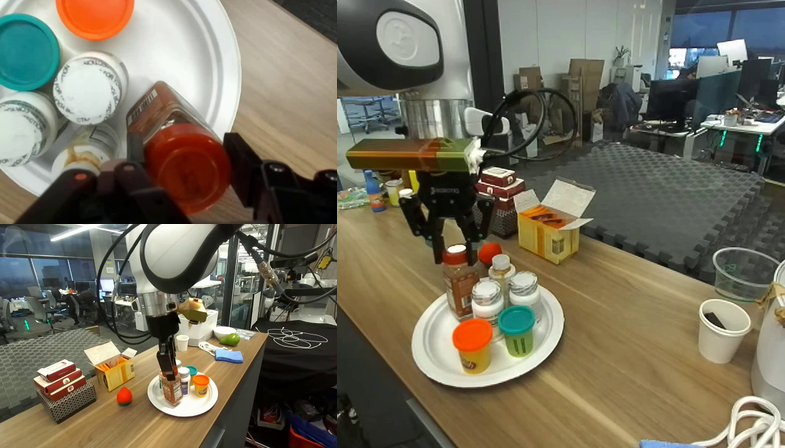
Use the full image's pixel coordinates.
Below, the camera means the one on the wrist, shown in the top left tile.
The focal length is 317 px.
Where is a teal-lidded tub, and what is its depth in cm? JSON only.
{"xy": [20, 52], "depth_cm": 21.0}
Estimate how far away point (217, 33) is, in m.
0.24
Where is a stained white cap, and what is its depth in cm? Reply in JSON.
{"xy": [88, 148], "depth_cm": 20.2}
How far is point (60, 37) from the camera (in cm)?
25.8
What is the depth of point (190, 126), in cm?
15.0
